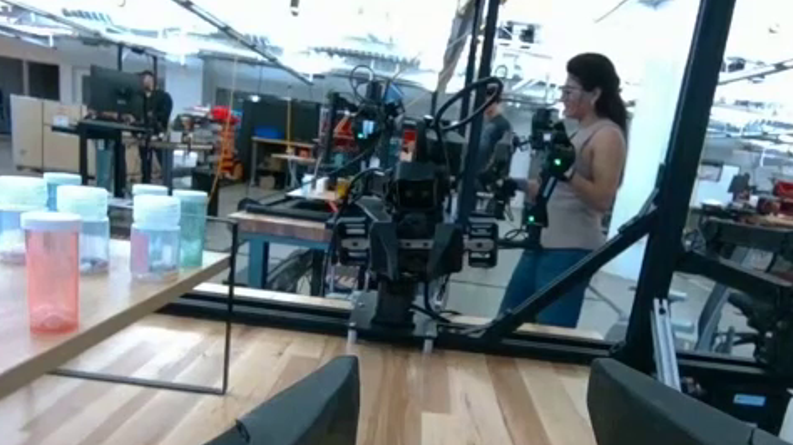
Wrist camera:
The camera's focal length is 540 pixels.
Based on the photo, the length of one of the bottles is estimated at 0.064 meters.
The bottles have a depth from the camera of 0.284 meters.
